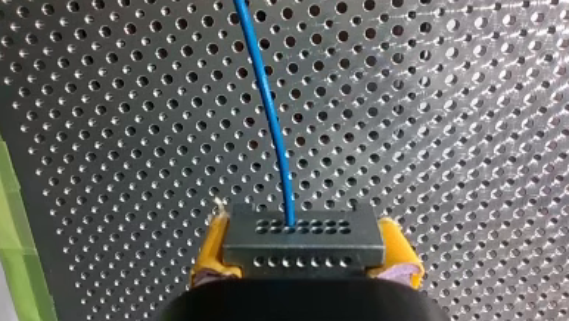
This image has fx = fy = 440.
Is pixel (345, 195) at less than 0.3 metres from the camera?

no

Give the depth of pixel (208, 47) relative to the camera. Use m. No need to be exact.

0.35 metres

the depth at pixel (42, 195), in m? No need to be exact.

0.41 metres

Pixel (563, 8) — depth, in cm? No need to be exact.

32 centimetres

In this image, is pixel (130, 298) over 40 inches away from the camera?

no

